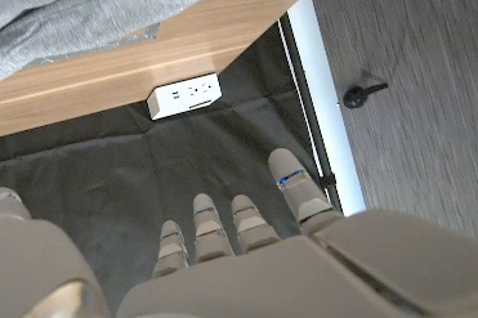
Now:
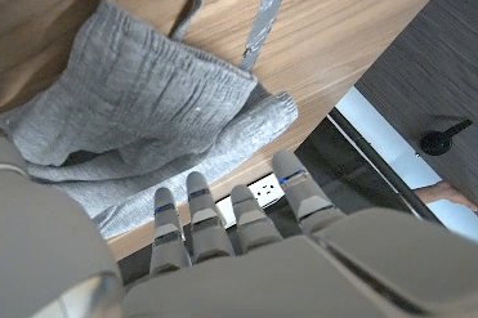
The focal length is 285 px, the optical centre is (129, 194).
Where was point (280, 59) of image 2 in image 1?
out of view
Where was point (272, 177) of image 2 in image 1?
[213, 76]
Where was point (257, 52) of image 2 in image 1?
out of view
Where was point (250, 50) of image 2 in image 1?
out of view
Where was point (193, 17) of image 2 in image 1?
out of view
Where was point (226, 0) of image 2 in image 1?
out of view
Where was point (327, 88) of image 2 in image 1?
out of view
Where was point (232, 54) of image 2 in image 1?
out of view
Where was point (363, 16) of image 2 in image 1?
out of view
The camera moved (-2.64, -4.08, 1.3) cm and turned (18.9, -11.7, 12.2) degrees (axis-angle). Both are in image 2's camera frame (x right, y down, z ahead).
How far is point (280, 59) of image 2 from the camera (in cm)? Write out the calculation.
In image 1: out of view, so can't triangulate
Depth ≈ 24.2 cm
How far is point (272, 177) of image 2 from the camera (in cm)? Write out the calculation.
In image 1: (213, 76)
Lens distortion: small, but non-square pixels can throw off triangulation
Depth ≈ 58.4 cm
